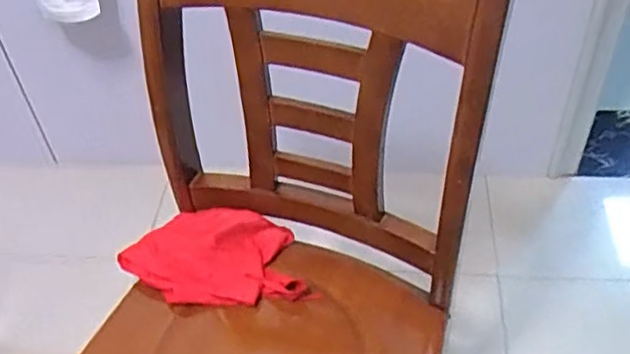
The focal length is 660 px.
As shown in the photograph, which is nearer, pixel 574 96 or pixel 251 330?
pixel 251 330

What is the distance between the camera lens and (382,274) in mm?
920

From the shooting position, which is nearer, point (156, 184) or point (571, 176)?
point (571, 176)

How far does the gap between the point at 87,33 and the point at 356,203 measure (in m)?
0.885

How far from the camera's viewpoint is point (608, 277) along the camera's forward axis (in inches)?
53.64

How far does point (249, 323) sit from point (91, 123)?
1.000 metres

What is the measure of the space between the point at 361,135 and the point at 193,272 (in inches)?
12.63

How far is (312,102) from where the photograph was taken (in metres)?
0.767

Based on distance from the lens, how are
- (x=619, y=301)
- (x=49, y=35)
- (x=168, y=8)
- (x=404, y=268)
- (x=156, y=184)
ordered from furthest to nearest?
(x=156, y=184) > (x=49, y=35) > (x=619, y=301) > (x=404, y=268) > (x=168, y=8)

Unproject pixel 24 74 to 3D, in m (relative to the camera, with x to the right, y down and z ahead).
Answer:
(-0.701, -0.246, 1.591)

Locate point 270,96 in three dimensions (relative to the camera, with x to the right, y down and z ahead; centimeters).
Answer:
(-5.4, -9.8, 79.6)

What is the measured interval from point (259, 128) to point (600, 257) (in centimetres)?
89.4

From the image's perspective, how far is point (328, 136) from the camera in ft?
2.574

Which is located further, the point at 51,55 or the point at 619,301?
the point at 51,55

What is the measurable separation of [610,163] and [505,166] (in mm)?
256

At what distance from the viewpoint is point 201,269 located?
2.996ft

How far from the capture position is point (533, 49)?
133.7 cm

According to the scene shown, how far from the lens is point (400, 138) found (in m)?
1.095

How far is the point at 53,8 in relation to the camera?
1247 millimetres

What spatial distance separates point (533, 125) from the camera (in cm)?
145.0

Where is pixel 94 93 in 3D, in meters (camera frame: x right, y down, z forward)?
(-0.539, -0.204, 1.608)

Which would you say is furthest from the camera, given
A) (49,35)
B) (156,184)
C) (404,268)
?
(156,184)

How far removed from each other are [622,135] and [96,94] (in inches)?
50.35
